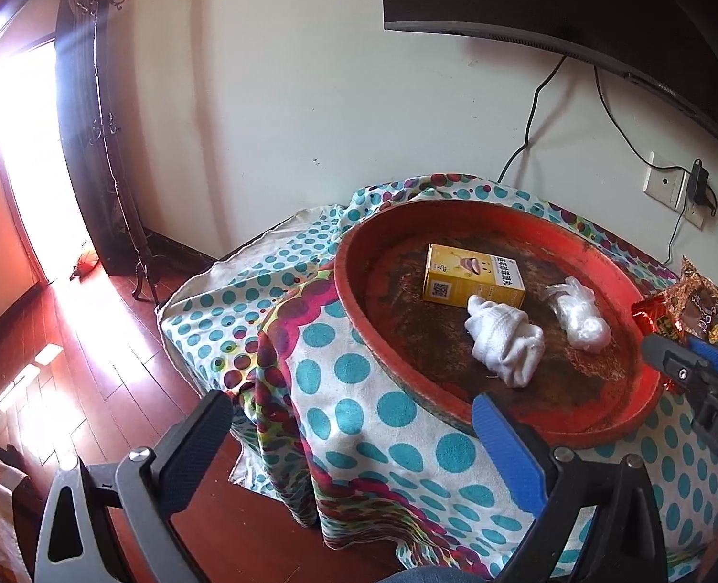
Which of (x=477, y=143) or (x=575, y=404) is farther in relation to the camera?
(x=477, y=143)

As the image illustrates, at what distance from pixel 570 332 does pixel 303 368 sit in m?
0.22

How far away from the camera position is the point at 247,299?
483 mm

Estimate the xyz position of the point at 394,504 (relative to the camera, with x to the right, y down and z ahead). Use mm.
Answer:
(37, 213, 238)

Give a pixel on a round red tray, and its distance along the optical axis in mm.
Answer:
(357, 309), 184 mm

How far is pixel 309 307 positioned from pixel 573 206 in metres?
0.52

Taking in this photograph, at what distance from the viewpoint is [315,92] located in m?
0.59

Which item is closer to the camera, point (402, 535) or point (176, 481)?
point (176, 481)

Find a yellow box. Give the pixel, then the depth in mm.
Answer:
(474,276), 228 mm

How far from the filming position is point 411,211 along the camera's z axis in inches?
13.30

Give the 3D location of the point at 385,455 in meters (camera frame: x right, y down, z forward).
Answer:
(0.018, 0.105, 0.167)

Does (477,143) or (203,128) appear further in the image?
(203,128)

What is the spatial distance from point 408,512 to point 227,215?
43.99 inches

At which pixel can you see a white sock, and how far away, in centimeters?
[505,340], 16.9 centimeters

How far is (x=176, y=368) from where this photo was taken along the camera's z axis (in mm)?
486

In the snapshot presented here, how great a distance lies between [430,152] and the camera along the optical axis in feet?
1.79

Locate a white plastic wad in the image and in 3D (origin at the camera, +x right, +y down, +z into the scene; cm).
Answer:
(579, 316), at (18.1, 1.8, 19.1)

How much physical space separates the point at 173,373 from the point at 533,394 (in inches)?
42.12

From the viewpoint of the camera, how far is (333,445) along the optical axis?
18.7cm

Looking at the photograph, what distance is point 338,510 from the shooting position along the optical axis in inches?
9.89

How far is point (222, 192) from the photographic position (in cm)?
98.2
